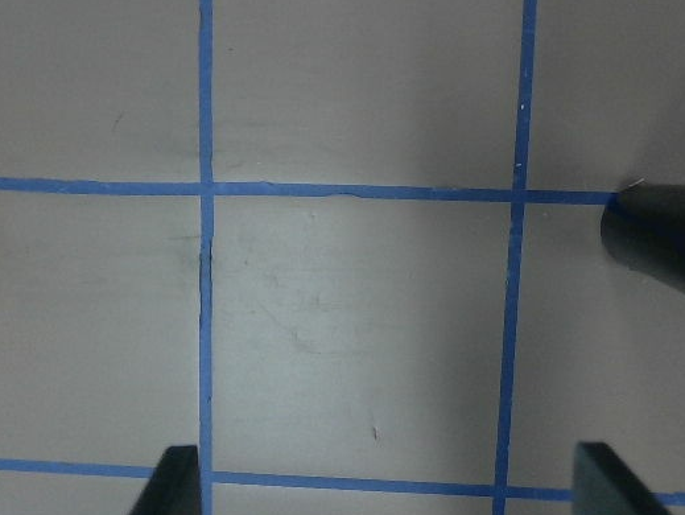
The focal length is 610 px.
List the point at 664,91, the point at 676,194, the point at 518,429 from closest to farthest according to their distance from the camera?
the point at 676,194 < the point at 664,91 < the point at 518,429

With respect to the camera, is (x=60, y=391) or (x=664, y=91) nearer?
(x=664, y=91)

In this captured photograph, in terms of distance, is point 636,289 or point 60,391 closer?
point 636,289

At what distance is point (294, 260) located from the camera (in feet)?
1.586

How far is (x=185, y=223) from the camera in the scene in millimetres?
483

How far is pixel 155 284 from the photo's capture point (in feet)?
1.612

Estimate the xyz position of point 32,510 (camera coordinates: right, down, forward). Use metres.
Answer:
(-0.266, 0.216, 0.527)

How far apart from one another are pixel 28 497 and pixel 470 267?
1.378 feet

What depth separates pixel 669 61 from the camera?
448mm

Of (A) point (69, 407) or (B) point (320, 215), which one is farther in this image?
(A) point (69, 407)

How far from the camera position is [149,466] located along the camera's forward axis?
0.516m

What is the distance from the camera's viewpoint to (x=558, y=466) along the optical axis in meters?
0.499

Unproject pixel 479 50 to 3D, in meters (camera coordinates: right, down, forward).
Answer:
(0.103, -0.155, 0.453)

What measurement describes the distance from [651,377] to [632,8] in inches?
11.07

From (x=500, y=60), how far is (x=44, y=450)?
48.8 centimetres

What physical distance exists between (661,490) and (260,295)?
358 millimetres

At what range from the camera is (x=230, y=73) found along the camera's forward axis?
0.463 meters

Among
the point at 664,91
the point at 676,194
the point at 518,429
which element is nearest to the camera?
the point at 676,194

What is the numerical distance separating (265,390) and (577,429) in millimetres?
252

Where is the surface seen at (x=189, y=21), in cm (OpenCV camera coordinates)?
(-11.7, -18.0, 45.9)

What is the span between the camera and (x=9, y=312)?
50.0 cm

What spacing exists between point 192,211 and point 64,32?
0.169 m

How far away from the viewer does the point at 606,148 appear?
18.10 inches
